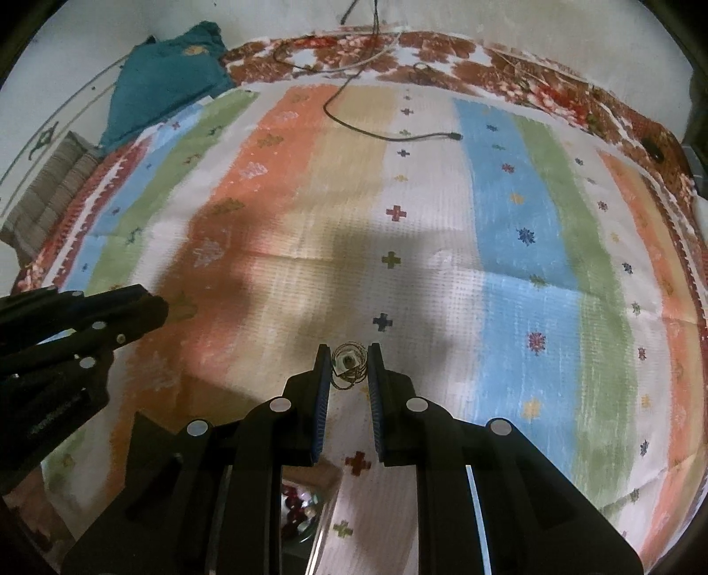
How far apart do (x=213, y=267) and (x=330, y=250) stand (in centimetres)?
12.1

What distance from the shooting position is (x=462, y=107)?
372 mm

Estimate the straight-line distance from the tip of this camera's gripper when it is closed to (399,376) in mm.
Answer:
36

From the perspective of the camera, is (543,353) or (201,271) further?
(201,271)

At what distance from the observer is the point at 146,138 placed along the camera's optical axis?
405 mm

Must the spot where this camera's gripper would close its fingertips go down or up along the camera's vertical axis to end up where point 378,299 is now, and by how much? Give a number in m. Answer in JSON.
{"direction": "up", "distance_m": 0.029}

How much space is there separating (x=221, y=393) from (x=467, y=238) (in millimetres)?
262

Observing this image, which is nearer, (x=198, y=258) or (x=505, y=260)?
(x=505, y=260)

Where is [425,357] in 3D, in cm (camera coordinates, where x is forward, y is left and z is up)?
(19.9, -5.6, -5.2)

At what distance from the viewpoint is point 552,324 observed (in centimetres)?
19.9

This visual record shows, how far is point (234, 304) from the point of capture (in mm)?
231

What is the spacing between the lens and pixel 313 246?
0.828 ft

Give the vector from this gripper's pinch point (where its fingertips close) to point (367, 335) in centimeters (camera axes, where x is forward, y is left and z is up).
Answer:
(8.3, -1.0, 0.0)

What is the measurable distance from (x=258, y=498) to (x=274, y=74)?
75.2cm

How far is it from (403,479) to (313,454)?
0.445 ft

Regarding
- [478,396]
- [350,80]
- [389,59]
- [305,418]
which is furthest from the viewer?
[389,59]

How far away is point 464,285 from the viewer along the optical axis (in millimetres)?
218

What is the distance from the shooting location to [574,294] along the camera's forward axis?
0.684 feet

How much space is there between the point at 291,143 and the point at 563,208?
0.377 meters

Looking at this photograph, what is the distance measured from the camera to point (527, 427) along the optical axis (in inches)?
6.50

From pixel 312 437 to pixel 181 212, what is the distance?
32.7cm

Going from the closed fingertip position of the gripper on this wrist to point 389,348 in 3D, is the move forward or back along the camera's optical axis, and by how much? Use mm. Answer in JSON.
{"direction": "forward", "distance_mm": 77}

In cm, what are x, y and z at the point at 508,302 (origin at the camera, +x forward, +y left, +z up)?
(20.9, -13.5, -1.1)

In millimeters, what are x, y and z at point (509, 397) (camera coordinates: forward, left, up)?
(178, -124, -86)

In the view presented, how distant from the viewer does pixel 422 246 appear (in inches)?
9.50

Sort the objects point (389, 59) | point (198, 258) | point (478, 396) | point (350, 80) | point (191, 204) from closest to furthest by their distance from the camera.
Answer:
point (478, 396) < point (198, 258) < point (191, 204) < point (350, 80) < point (389, 59)
